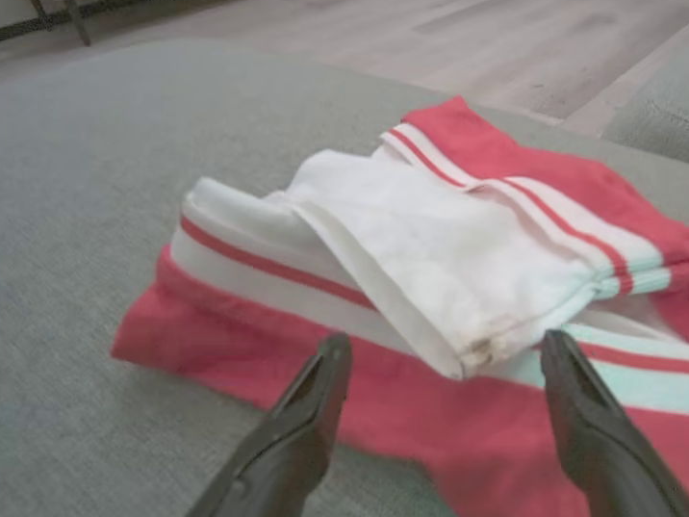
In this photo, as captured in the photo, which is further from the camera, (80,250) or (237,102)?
(237,102)

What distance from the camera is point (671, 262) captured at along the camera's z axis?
113 mm

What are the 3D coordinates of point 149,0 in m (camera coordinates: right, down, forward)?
(-0.761, -1.025, 2.160)

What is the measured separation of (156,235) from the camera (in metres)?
0.217

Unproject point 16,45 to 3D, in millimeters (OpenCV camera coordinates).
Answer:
(-1094, -713, 1874)

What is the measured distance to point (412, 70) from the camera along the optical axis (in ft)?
4.485

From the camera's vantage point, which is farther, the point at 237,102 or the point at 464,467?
the point at 237,102

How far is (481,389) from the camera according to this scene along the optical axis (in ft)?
0.359

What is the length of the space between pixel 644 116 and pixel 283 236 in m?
0.402

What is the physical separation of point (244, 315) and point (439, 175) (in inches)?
4.34

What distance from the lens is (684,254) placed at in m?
0.112

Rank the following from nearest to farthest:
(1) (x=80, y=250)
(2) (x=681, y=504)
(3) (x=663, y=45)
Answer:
(2) (x=681, y=504)
(1) (x=80, y=250)
(3) (x=663, y=45)

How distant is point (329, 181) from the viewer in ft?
0.598

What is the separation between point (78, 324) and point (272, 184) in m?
0.100

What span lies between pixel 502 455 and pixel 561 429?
0.83 inches

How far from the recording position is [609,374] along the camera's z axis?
0.100 metres

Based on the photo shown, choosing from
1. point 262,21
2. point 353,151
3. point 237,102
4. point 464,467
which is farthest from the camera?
point 262,21

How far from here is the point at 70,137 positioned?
312 mm

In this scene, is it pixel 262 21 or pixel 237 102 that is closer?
pixel 237 102

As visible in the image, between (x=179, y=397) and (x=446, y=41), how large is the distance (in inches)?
63.26

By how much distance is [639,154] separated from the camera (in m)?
0.247

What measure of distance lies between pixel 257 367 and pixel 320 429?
5.8 cm

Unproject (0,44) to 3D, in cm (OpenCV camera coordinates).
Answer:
(-116.5, -72.6, 190.3)
